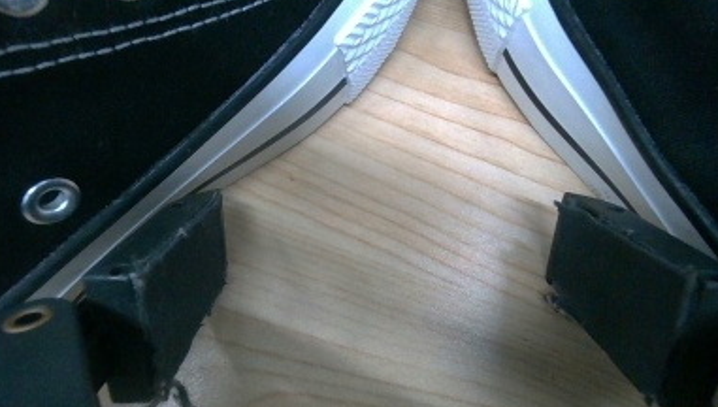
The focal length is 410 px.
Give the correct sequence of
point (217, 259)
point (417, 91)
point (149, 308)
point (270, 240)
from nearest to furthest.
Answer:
point (149, 308), point (217, 259), point (270, 240), point (417, 91)

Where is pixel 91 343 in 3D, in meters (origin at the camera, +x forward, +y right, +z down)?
(0.057, -0.038, 0.020)

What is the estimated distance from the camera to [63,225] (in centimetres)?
6.8

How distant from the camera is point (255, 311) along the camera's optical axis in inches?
3.83

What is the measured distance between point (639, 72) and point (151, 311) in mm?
103

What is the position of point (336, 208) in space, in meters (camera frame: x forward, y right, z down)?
(0.110, -0.006, 0.001)

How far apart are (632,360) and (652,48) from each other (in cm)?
6.1

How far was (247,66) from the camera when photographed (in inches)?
3.40

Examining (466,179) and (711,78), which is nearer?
(711,78)

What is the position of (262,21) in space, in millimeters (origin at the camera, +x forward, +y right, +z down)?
(85, -20, -39)

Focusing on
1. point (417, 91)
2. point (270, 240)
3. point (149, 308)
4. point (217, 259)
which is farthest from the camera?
point (417, 91)

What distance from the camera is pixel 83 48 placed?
2.38 inches

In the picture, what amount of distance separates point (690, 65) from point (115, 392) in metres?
0.12

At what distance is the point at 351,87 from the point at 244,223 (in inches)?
1.90

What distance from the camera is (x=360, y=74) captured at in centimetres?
11.6

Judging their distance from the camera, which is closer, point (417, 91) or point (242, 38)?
point (242, 38)

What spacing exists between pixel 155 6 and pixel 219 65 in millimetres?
16

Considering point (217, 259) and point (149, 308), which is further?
point (217, 259)

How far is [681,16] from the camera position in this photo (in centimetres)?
7.8

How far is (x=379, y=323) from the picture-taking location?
0.320 ft

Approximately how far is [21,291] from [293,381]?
54mm

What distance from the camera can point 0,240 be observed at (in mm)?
61

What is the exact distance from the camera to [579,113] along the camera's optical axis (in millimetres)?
101
